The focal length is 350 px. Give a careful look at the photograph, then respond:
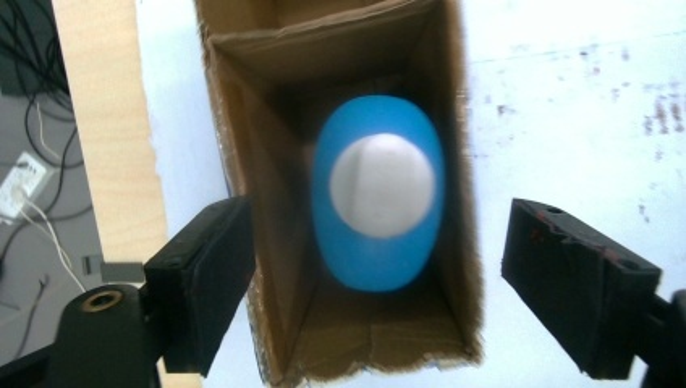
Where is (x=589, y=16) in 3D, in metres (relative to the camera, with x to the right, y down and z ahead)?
(0.199, -0.144, 0.281)

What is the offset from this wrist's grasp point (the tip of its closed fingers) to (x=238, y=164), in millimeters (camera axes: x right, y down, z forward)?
(-54, -21, 37)

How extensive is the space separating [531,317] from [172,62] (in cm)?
39.6

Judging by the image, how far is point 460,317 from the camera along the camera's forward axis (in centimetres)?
15.9

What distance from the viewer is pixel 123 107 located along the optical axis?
337mm

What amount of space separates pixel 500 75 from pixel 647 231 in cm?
18.1

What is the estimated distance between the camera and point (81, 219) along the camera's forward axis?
3.683ft

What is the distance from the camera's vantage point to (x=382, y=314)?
18.6 centimetres

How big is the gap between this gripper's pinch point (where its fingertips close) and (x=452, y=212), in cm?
5.7

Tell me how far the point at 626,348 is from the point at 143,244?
385mm

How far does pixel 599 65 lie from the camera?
0.931ft

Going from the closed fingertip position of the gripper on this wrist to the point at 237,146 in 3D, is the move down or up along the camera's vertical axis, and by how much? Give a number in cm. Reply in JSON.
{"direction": "up", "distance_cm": 2.8}

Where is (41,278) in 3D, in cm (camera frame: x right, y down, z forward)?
(-101.0, 28.1, 116.5)

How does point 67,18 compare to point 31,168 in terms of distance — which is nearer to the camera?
point 67,18

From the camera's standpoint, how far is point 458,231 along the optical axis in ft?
0.49

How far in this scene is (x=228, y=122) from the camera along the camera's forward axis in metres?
0.15

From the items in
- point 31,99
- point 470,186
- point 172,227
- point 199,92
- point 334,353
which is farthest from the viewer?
point 31,99

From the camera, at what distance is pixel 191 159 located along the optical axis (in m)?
0.33

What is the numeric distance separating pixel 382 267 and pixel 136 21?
339 mm

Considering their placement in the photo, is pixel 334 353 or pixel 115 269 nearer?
pixel 334 353

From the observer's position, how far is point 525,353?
0.31 metres

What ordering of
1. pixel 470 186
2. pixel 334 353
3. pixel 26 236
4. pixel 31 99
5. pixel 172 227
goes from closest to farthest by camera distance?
pixel 470 186
pixel 334 353
pixel 172 227
pixel 31 99
pixel 26 236

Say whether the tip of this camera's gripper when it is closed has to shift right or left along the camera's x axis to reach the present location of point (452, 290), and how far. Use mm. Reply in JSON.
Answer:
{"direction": "right", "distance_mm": 44}

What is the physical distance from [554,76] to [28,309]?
1.61m

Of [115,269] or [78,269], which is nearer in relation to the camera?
[115,269]

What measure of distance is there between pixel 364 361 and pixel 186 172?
0.26 meters

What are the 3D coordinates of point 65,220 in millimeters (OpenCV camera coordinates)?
(-899, 84, 1127)
